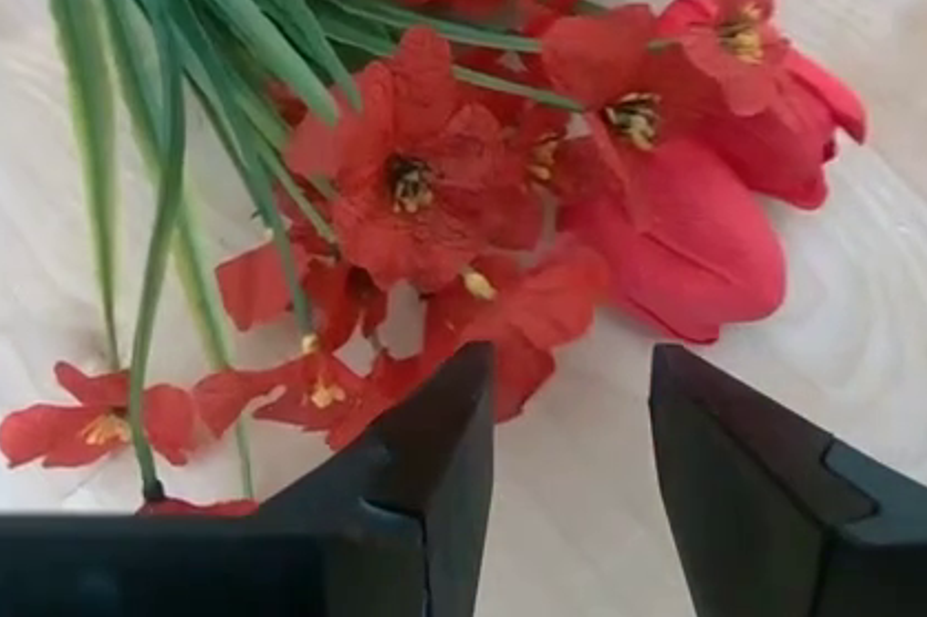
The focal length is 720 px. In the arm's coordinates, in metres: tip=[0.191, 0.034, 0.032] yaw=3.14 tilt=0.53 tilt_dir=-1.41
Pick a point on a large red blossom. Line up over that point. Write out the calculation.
Large red blossom: at (67, 436)
Going straight down, the gripper lands at: (576, 367)
Offset right in the picture: about -0.105 m
Offset up in the picture: about -0.014 m
Picture right, in the arm's axes = (cos(yaw), sin(yaw)) = (cos(3.14), sin(3.14)) = (-1.000, 0.002)
Picture up, in the arm's axes = (-sin(yaw), cos(yaw)) = (-0.002, -1.000)
Move = offset right * picture right + offset up * picture up = -0.105 * (-1.000, 0.002) + (-0.014) * (-0.002, -1.000) = (0.105, 0.014) m
Goal = tip + move = (0.191, 0.034) + (0.105, 0.014) = (0.296, 0.048) m
Distance to move = sqrt(0.105^2 + 0.014^2) = 0.106 m
Lined up before the move (within 0.02 m)? 0.106 >= 0.02, so no
